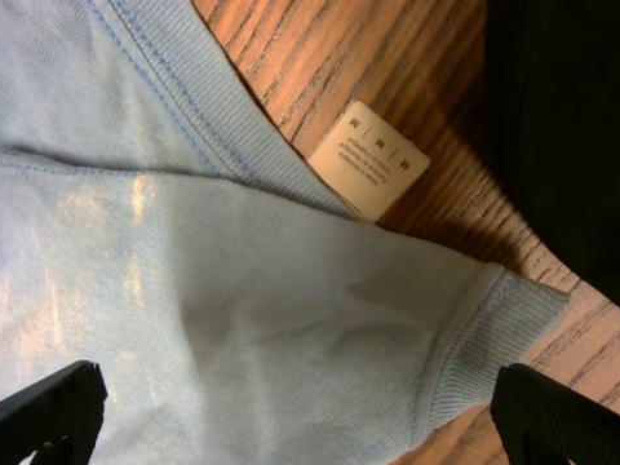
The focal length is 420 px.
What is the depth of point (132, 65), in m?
0.116
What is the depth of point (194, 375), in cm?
14.5
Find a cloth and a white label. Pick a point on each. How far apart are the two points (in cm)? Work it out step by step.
Cloth: pixel (123, 234), depth ≈ 13.3 cm
White label: pixel (367, 160), depth ≈ 11.4 cm
Offset in the image plane ≈ 7.7 cm
Depth offset = 13.3 - 11.4 = 1.9 cm
Straight-line distance = √(offset in the image plane² + depth offset²) = √(7.7² + 1.9²) = 7.9 cm
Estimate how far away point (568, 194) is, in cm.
10.4
